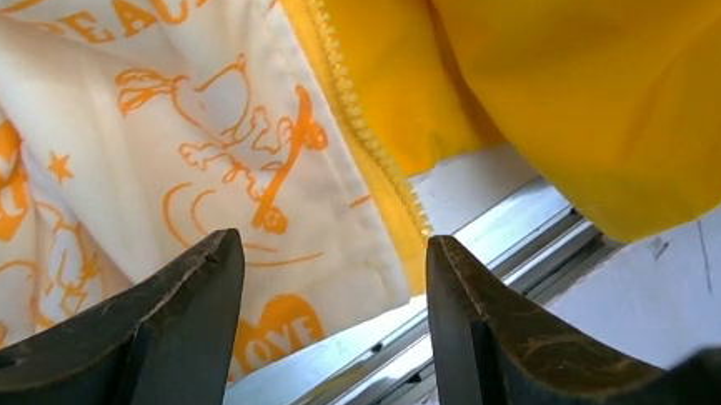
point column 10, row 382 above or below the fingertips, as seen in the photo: below
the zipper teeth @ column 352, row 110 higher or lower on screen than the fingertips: higher
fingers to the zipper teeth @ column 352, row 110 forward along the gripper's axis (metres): 0.035
